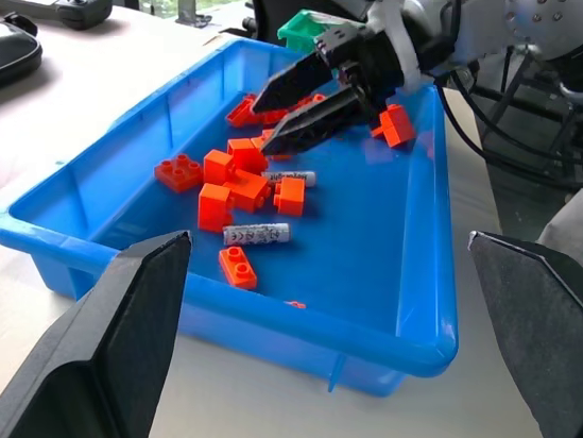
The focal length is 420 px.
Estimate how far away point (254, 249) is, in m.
0.286
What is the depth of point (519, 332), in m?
0.083
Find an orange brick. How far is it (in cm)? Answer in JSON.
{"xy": [239, 273], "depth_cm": 25.3}
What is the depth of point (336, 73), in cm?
33.5
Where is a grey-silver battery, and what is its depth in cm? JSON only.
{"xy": [270, 233], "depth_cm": 28.5}
